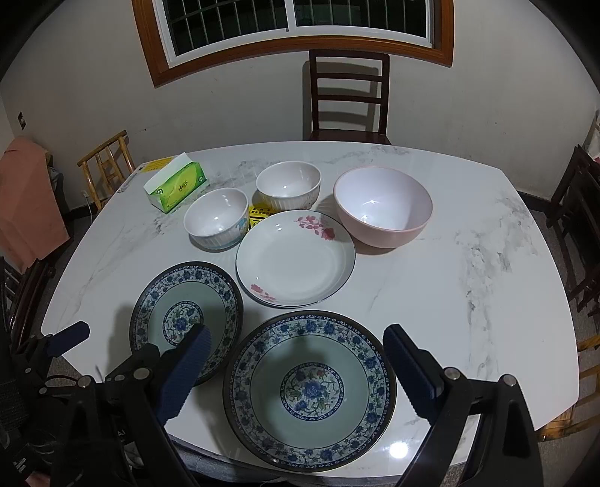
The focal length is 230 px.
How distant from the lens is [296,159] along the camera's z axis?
20.99 inches

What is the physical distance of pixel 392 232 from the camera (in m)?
0.266

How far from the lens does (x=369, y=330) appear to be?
25.5cm

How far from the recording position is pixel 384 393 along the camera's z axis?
0.701 feet

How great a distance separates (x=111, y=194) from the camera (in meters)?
1.122

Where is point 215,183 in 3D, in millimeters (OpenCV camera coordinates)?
(-196, -182, 510)

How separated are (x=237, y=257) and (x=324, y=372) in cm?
19.8

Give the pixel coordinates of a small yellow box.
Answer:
(261,214)

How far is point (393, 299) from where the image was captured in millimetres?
298

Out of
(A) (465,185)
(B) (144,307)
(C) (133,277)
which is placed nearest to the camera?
(B) (144,307)

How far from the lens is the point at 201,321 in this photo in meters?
0.301

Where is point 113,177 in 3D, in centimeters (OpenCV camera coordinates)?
(-119.7, -54.0, 108.3)

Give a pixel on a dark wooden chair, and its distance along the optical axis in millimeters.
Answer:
(347, 99), 824 millimeters

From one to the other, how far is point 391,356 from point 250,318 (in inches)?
9.38

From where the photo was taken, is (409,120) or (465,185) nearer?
(465,185)

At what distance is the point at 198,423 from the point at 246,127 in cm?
126.8

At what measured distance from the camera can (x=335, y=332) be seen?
0.269 m

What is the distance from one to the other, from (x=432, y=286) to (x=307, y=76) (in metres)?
1.065

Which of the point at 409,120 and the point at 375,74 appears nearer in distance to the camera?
the point at 375,74

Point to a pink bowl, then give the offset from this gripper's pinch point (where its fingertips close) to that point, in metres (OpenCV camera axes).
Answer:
[383,205], offset (0.153, -0.132, 0.251)
